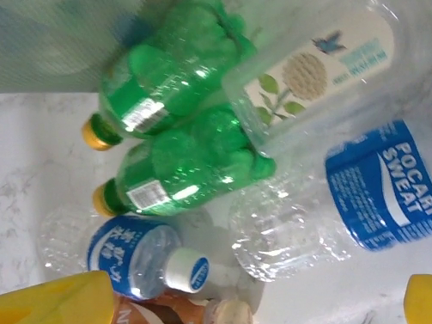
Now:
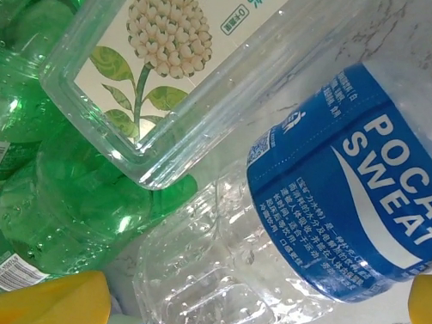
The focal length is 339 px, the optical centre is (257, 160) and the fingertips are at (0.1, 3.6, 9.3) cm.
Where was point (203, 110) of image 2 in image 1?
[306, 119]
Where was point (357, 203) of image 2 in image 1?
[384, 182]
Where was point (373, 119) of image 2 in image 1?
[401, 144]
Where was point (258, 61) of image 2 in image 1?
[345, 101]
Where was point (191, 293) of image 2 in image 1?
[271, 221]
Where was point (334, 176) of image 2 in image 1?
[375, 167]
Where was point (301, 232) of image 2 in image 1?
[351, 193]
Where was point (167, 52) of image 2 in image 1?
[301, 85]
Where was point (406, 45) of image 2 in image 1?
[426, 112]
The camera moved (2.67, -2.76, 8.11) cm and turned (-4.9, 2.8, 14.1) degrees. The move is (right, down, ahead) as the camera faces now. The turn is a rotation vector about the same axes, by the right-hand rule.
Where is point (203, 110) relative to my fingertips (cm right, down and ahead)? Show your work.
Match in image 1: (306, 119)
Lens distortion: small
Without the rotation = (306, 119) rotated by (4.9, -2.8, -14.1) degrees = (275, 81)
Parallax in x = 275 − 203 = 72 px
Pixels from centre = 275 − 257 = 18 px
Depth = (focal length × move right − pixels from centre × move ahead) ÷ parallax = (339 × 2.67 − 18 × 8.11) ÷ 72 = (905.13 − 145.98) ÷ 72 = 759.15 ÷ 72 = 10.5 cm
Right of the camera = (x − centre x) × depth ÷ focal length = (203 − 257) × 10.5 ÷ 339 = -1.7 cm
Down from the camera = (y − centre y) × depth ÷ focal length = (110 − 160) × 10.5 ÷ 339 = -1.5 cm
From the fingertips = (right, down, depth) − fingertips = (-1.7, -1.5, 10.5) − (0.1, 3.6, 9.3) = (-1.8, -5.1, 1.2) cm
Would the fingertips close on that exact spot? no
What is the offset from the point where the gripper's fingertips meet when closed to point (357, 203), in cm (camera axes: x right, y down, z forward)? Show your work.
Match in image 1: (384, 182)
Lens distortion: small
Without the rotation = (384, 182) rotated by (4.9, -2.8, -14.1) degrees = (364, 124)
Parallax in y = 124 − 203 = -79 px
Pixels from centre = 124 − 160 = -36 px
Depth = (focal length × move down − pixels from centre × move ahead) ÷ parallax = (339 × (-2.76) − (-36) × 8.11) ÷ (-79) = (-935.64 − (-291.96)) ÷ (-79) = -643.68 ÷ (-79) = 8.1 cm
Right of the camera = (x − centre x) × depth ÷ focal length = (357 − 257) × 8.1 ÷ 339 = 2.4 cm
Down from the camera = (y − centre y) × depth ÷ focal length = (203 − 160) × 8.1 ÷ 339 = 1.0 cm
From the fingertips = (right, down, depth) − fingertips = (2.4, 1.0, 8.1) − (0.1, 3.6, 9.3) = (2.3, -2.6, -1.2) cm
Would the fingertips close on that exact spot? no
